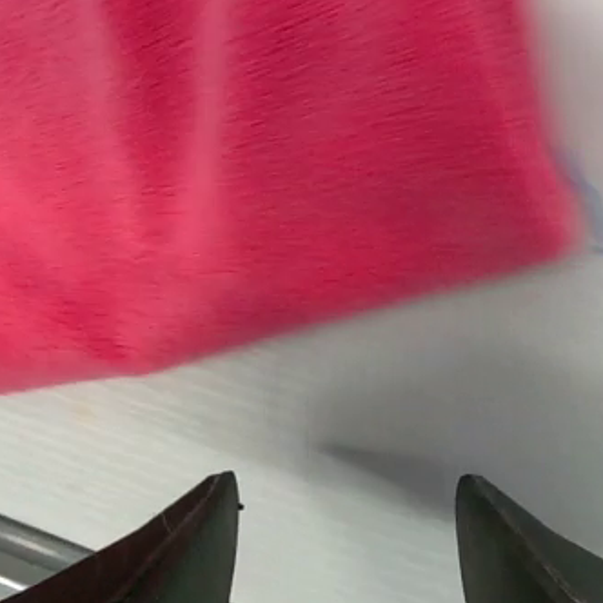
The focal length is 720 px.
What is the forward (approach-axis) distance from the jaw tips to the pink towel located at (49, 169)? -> 1.8 in.
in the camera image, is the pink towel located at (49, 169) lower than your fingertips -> No.
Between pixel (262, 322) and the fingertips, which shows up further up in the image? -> Pixel (262, 322).
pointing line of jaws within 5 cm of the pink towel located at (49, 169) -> No.
